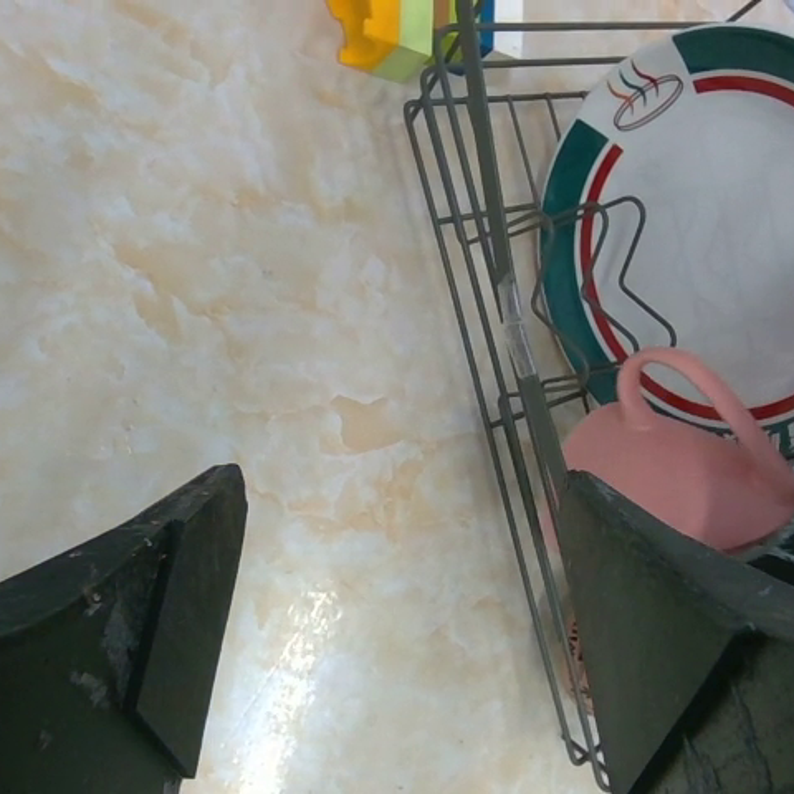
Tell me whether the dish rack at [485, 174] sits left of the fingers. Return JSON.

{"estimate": false}

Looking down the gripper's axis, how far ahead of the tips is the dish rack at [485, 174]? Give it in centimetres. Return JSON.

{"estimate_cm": 17}

